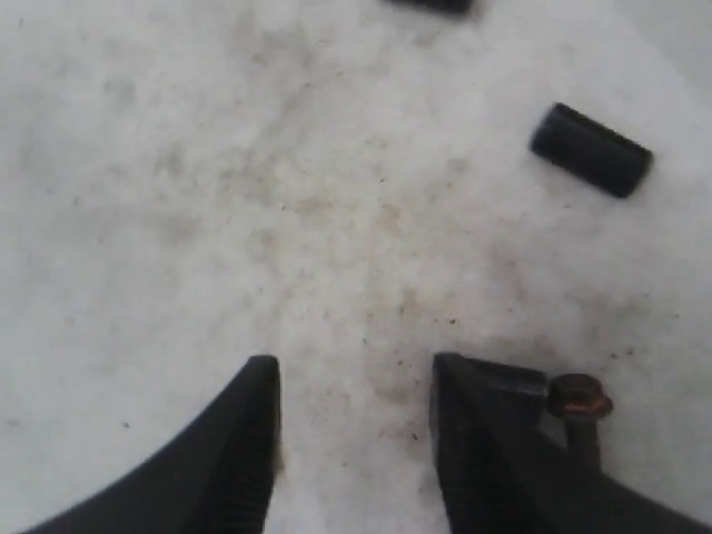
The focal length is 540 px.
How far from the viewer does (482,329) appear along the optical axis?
0.193 m

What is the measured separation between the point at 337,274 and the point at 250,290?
0.034 metres

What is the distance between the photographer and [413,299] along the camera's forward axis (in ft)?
0.644

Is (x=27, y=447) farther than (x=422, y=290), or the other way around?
(x=27, y=447)

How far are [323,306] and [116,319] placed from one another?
8.2 cm

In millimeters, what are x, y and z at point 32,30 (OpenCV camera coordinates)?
(-126, -82, 213)

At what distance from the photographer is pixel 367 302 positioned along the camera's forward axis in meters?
0.199

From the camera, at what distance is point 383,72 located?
19.5cm

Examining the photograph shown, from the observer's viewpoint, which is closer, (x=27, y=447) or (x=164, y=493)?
(x=164, y=493)

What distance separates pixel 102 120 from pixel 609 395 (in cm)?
21.0

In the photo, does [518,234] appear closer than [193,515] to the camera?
No

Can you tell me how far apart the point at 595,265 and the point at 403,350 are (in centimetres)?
7.3

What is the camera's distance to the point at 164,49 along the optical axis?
0.206 meters

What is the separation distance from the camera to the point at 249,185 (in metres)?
0.204

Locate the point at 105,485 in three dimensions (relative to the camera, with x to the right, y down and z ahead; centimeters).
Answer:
(-9.8, 9.5, 21.5)

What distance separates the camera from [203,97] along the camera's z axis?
0.672ft

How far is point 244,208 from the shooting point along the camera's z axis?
20.4cm
